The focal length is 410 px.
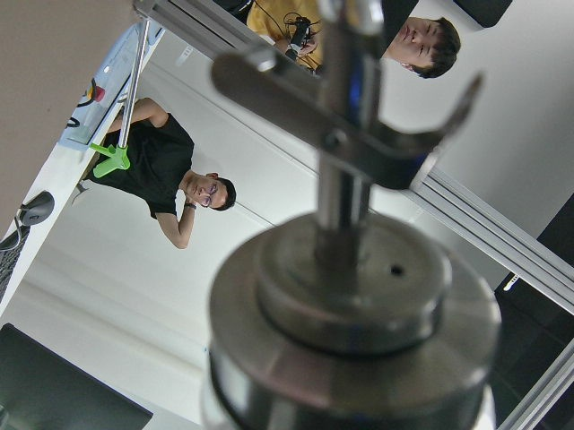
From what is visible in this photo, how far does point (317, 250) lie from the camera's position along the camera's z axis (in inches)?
5.16

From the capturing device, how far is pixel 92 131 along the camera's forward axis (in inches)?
37.89

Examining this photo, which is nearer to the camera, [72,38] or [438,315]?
[438,315]

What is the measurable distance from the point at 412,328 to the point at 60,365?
815 millimetres

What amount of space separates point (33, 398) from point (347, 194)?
2.940 feet

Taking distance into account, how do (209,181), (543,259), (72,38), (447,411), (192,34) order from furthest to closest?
(209,181) > (543,259) > (192,34) > (72,38) > (447,411)

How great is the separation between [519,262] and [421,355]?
68.4 cm

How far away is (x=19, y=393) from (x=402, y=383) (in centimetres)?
90.7

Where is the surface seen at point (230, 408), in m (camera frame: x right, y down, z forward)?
(-0.017, 0.058, 0.122)

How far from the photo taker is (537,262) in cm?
70.8

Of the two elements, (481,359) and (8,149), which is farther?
(8,149)

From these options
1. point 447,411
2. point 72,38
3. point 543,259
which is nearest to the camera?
point 447,411

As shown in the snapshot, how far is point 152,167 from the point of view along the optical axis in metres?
2.082

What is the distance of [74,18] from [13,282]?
3.468ft

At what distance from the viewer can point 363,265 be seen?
0.129 meters

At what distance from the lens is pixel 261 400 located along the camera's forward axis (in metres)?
0.112

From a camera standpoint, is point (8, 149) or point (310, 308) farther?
point (8, 149)

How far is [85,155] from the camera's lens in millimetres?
1149

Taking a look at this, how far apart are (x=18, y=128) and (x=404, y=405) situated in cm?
47.9

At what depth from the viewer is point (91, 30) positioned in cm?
46.0

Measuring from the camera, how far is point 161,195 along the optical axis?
217.4cm

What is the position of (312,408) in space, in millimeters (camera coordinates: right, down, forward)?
(6, 50, 107)

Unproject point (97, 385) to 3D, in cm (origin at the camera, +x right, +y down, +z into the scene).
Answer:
(-35.2, 31.8, 76.3)
